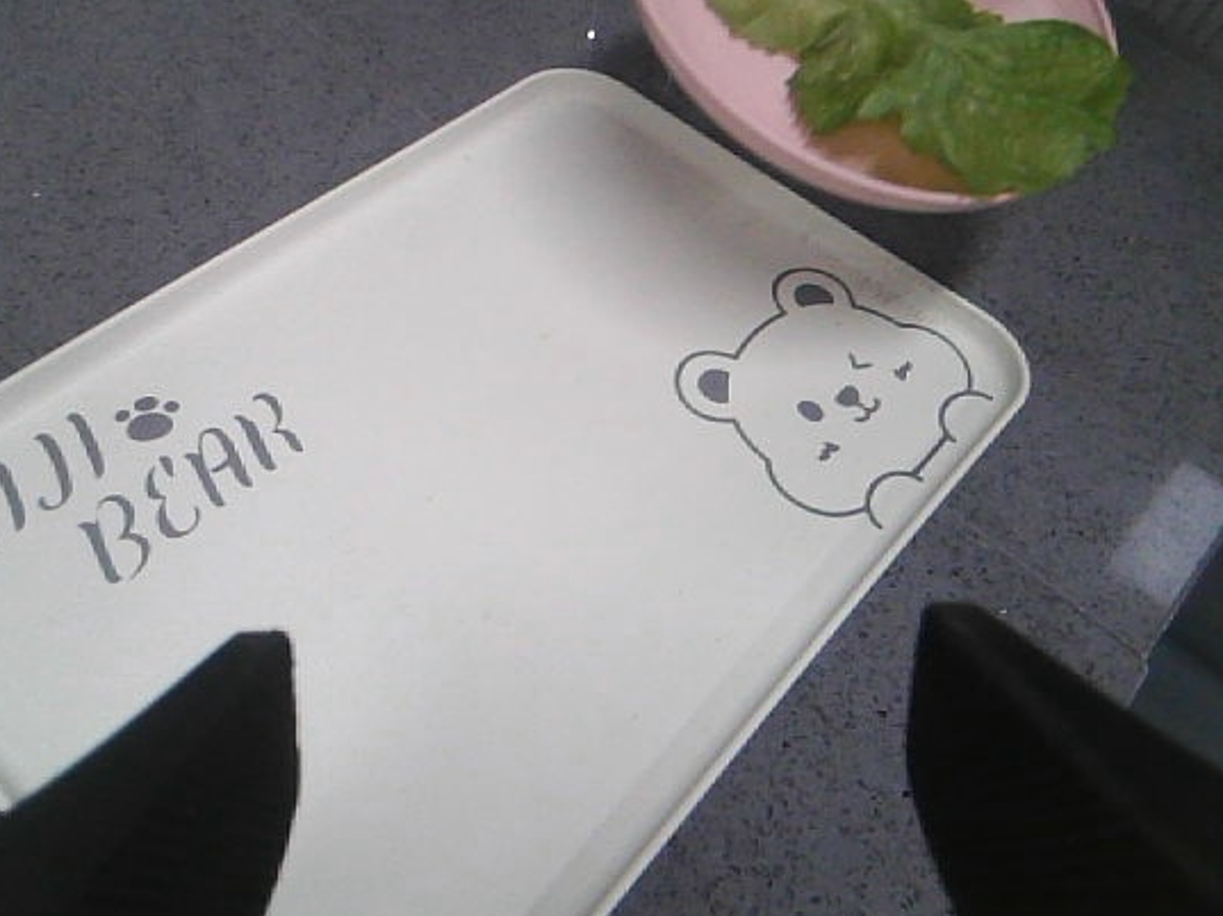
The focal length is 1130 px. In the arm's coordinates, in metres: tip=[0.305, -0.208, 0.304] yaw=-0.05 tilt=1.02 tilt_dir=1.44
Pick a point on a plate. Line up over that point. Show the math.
Plate: pixel (732, 78)
Where the gripper would land: below the image
Gap right in the image ~ 0.078 m
Gap up in the image ~ 0.322 m
Image right, in the arm's axes = (cos(yaw), sin(yaw)) = (cos(-0.05), sin(-0.05)) = (0.999, -0.050)
Image up, in the arm's axes = (-sin(yaw), cos(yaw)) = (0.050, 0.999)
Move = gap right * image right + gap up * image up = 0.078 * (0.999, -0.050) + 0.322 * (0.050, 0.999) = (0.094, 0.318) m
Target = tip + move = (0.305, -0.208) + (0.094, 0.318) = (0.399, 0.110) m
Length of the move = sqrt(0.094**2 + 0.318**2) = 0.332 m
Lined up already (within 0.02 m)? 0.332 >= 0.02, so no
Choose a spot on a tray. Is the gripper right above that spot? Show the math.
Tray: pixel (490, 427)
Where the gripper would land: below the image
Gap right in the image ~ -0.005 m
Gap up in the image ~ 0.194 m
Image right, in the arm's axes = (cos(yaw), sin(yaw)) = (cos(-0.05), sin(-0.05)) = (0.999, -0.050)
Image up, in the arm's axes = (-sin(yaw), cos(yaw)) = (0.050, 0.999)
Move = gap right * image right + gap up * image up = -0.005 * (0.999, -0.050) + 0.194 * (0.050, 0.999) = (0.005, 0.194) m
Target = tip + move = (0.305, -0.208) + (0.005, 0.194) = (0.310, -0.014) m
Length of the move = sqrt(0.005**2 + 0.194**2) = 0.194 m
Lined up (within 0.02 m)? 0.194 >= 0.02, so no
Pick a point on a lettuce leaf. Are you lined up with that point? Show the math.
Lettuce leaf: pixel (1012, 103)
Where the gripper would land: below the image
Gap right in the image ~ 0.183 m
Gap up in the image ~ 0.307 m
Image right, in the arm's axes = (cos(yaw), sin(yaw)) = (cos(-0.05), sin(-0.05)) = (0.999, -0.050)
Image up, in the arm's axes = (-sin(yaw), cos(yaw)) = (0.050, 0.999)
Move = gap right * image right + gap up * image up = 0.183 * (0.999, -0.050) + 0.307 * (0.050, 0.999) = (0.198, 0.298) m
Target = tip + move = (0.305, -0.208) + (0.198, 0.298) = (0.503, 0.090) m
Length of the move = sqrt(0.198**2 + 0.298**2) = 0.358 m
Lined up (within 0.02 m)? 0.358 >= 0.02, so no
